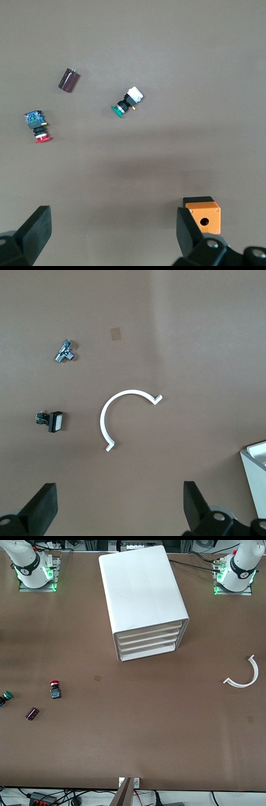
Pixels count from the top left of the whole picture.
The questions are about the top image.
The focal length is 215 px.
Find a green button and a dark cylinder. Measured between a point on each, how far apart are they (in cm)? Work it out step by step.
Green button: pixel (127, 103), depth ~ 51.9 cm
Dark cylinder: pixel (69, 81), depth ~ 51.2 cm
Gap in the image plane ~ 14.9 cm
Depth gap = 51.9 - 51.2 = 0.7 cm
Distance = sqrt(gap in the image plane**2 + depth gap**2) = sqrt(14.9**2 + 0.7**2) = 14.9 cm
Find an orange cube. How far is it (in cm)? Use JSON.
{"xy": [203, 216], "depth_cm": 52.0}
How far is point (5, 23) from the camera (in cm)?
51.4
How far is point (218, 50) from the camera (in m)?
0.511
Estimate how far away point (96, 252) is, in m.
0.610
